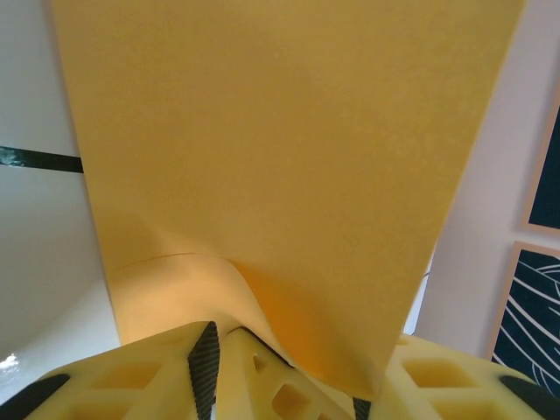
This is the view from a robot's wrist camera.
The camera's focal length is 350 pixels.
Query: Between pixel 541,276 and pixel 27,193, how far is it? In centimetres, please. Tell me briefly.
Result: ~63 centimeters
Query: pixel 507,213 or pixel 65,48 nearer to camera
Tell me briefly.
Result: That's pixel 65,48.
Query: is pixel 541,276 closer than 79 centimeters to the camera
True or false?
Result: true
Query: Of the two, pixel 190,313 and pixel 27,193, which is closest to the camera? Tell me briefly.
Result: Pixel 27,193 is nearer the lens.
